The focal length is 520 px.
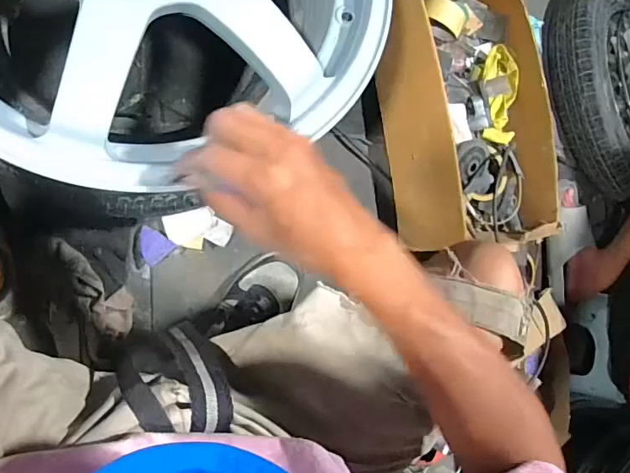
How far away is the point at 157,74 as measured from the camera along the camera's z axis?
71.0 cm

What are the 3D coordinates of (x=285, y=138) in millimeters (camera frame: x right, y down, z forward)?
(-18, -65, 345)

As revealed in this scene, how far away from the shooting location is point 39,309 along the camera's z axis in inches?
25.34

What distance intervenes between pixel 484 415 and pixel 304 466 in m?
0.14

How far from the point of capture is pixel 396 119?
825 millimetres

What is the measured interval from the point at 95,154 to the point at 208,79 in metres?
0.44

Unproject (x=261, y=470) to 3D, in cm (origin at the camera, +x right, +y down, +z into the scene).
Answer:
(-2.4, 12.5, 26.0)

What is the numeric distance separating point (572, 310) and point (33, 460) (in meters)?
1.07

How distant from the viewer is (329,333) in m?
0.49

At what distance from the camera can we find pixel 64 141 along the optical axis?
0.35 meters

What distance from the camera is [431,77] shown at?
77.1cm

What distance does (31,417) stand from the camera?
1.087 ft

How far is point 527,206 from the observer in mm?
907

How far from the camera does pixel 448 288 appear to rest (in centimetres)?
47.4

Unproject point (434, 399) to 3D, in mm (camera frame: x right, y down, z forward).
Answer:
(95, 117, 371)
